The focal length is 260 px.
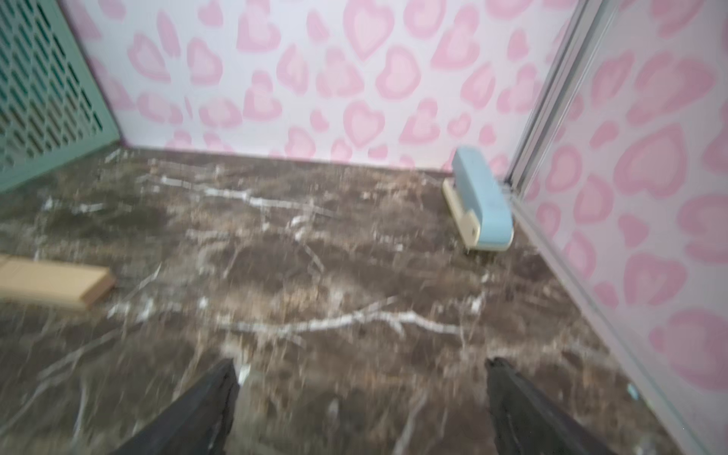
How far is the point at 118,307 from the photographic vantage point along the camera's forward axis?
0.213 meters

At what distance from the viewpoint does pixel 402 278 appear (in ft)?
0.853

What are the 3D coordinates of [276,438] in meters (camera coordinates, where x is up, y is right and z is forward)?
(-0.120, -0.052, 0.155)

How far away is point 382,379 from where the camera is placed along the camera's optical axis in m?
0.185

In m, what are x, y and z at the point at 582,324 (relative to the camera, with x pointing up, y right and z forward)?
(-0.082, 0.201, 0.232)

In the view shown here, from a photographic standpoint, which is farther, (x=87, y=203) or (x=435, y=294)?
(x=87, y=203)

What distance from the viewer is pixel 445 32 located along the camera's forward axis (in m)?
0.375

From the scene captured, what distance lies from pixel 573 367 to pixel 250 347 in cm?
25.4

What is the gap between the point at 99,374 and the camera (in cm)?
17.5

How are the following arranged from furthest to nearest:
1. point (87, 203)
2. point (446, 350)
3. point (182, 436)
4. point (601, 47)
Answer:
1. point (601, 47)
2. point (87, 203)
3. point (446, 350)
4. point (182, 436)

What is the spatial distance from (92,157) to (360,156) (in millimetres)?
435

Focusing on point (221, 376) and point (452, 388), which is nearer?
point (221, 376)

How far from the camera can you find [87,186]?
0.343 metres

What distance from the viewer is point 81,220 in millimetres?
292

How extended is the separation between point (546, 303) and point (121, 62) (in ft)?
2.194

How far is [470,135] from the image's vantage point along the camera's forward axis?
17.98 inches

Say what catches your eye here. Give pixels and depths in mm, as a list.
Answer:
- grey-blue bar (482, 201): 282 mm

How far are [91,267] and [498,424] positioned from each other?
34.3cm
